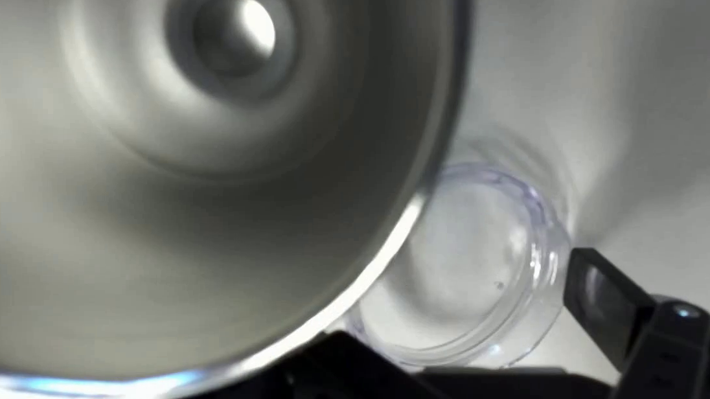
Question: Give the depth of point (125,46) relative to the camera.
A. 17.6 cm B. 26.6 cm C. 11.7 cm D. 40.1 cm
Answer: C.

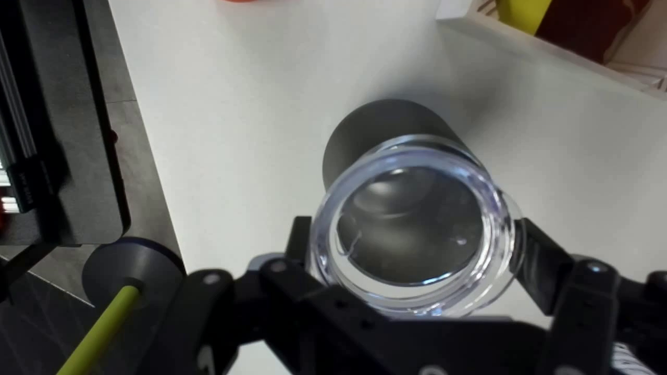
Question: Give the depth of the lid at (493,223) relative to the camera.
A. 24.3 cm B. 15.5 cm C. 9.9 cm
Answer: B.

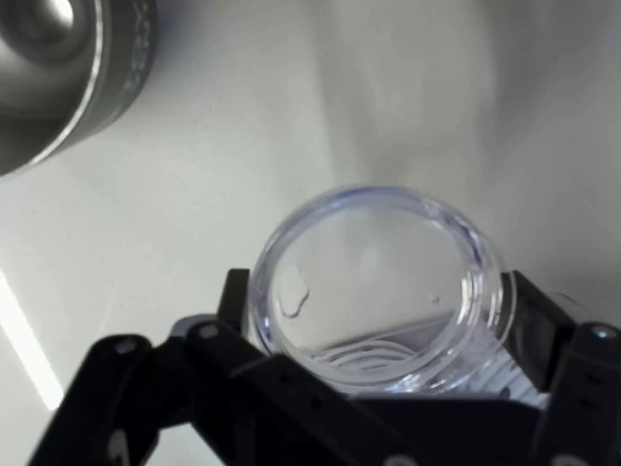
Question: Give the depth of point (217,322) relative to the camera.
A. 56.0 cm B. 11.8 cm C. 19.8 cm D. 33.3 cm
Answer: B.

